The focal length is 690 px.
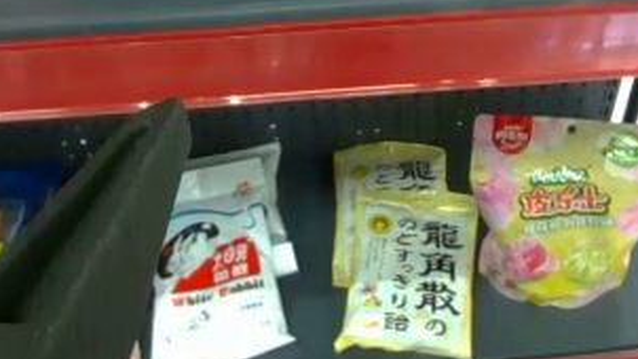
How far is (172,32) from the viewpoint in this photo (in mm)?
360

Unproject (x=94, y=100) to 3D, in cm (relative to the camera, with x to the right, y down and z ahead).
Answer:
(-11.5, -4.1, 37.4)

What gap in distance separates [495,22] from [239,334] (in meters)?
0.449

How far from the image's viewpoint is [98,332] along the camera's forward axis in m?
0.091

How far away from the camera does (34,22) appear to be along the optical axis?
374 millimetres

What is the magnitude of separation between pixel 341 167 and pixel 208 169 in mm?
151

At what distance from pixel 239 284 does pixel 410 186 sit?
217 mm

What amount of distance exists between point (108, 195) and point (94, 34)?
0.290 m

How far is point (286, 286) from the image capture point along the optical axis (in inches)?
29.10

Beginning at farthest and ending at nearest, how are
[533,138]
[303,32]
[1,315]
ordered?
[533,138]
[303,32]
[1,315]

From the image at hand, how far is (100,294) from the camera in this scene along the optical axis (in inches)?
3.60

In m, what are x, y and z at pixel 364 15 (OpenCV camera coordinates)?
(0.024, -0.085, 0.355)

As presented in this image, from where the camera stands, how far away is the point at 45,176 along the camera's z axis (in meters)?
0.839

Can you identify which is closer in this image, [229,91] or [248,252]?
[229,91]

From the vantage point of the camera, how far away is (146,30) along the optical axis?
1.197 ft

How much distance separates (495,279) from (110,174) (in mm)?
644

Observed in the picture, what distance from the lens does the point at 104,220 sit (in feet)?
0.315

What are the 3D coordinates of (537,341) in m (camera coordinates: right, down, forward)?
(0.216, 0.159, 0.667)

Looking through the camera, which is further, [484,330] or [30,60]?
[484,330]

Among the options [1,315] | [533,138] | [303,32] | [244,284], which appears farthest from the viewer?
[244,284]

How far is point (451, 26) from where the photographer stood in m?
0.350

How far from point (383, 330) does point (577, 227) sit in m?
0.210

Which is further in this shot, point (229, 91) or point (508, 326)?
point (508, 326)
